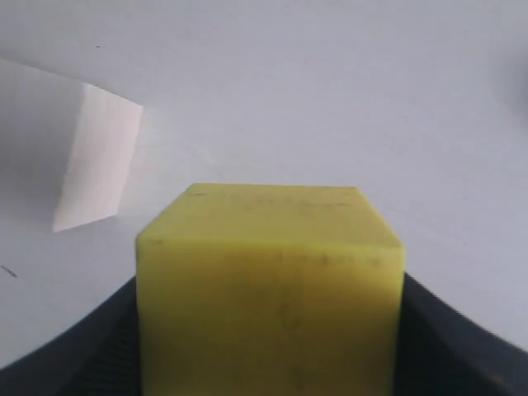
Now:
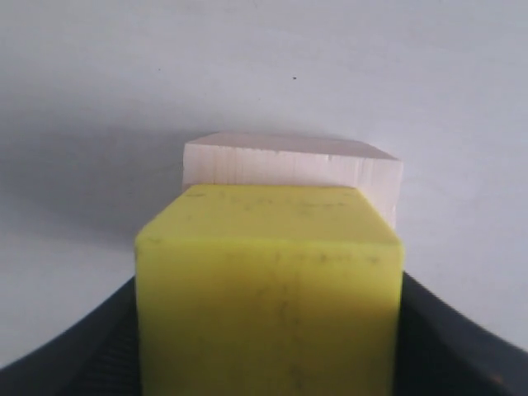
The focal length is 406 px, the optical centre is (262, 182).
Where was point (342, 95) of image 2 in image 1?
[144, 69]
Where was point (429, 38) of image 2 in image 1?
[209, 42]
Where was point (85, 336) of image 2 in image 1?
on the gripper
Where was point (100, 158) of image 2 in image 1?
out of view
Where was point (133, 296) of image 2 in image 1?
on the gripper
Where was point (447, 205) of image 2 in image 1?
[205, 168]
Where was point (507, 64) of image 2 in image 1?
[259, 72]
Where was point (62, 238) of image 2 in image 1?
out of view
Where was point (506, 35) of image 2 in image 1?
[260, 51]
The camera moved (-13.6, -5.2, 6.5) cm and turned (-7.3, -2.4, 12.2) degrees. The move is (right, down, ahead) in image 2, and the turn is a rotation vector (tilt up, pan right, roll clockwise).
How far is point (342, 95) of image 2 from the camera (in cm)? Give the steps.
Match in image 1: (144, 69)
Lens distortion: small
Corrected for the turn = (144, 69) rotated by (7.3, 2.4, -12.2) degrees = (130, 40)
Shift in x = 130 - 342 = -212 px
Pixels from centre = 130 - 262 = -132 px
Depth = (focal length × move right - pixels from centre × move ahead) / shift = (406 × (-13.6) - (-132) × 6.5) / (-212) = (-5521.6 - (-858)) / (-212) = -4663.6 / (-212) = 22.0 cm
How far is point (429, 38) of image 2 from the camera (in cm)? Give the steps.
Match in image 1: (209, 42)
Lens distortion: small
Corrected for the turn = (209, 42) rotated by (7.3, 2.4, -12.2) degrees = (189, -4)
Shift in x = 189 - 429 = -240 px
Pixels from centre = 189 - 262 = -73 px
Depth = (focal length × move right - pixels from centre × move ahead) / shift = (406 × (-13.6) - (-73) × 6.5) / (-240) = (-5521.6 - (-474.5)) / (-240) = -5047.1 / (-240) = 21.0 cm
